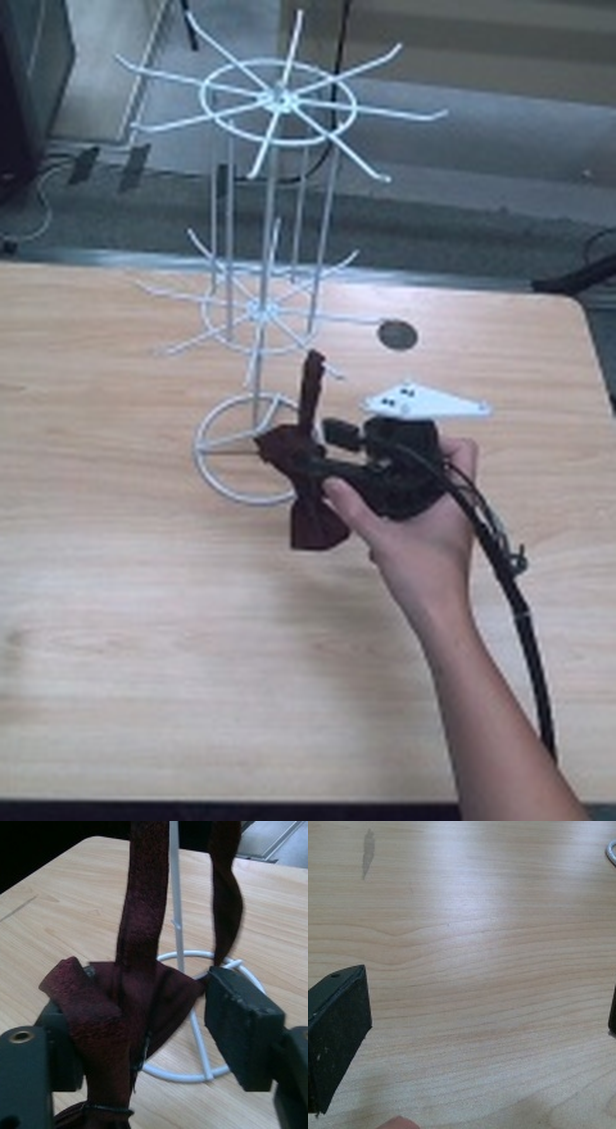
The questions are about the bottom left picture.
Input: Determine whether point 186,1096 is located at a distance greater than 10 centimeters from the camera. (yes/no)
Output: Yes.
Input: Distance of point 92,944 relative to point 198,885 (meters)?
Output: Around 0.163 meters.
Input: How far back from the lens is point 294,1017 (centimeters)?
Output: Around 23.2 centimeters.
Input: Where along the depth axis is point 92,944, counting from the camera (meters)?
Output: Around 0.329 meters.
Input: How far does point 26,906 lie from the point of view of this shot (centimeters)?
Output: Around 41.6 centimeters.
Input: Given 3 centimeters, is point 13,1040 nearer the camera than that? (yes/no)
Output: No.
